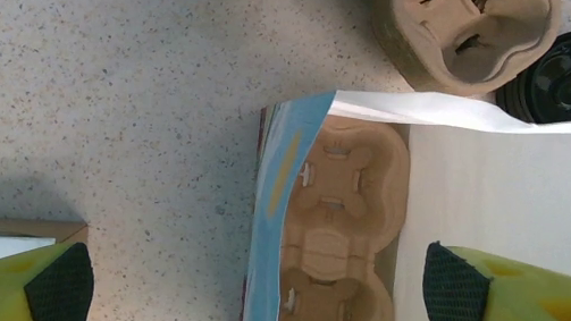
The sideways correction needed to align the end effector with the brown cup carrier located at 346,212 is 7 centimeters to the right.
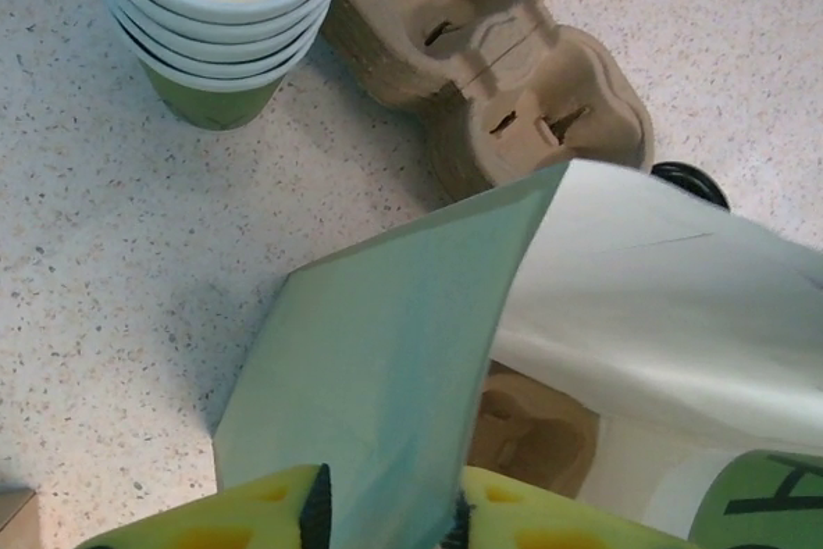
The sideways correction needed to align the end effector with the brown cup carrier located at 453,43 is 3 centimeters to the right.
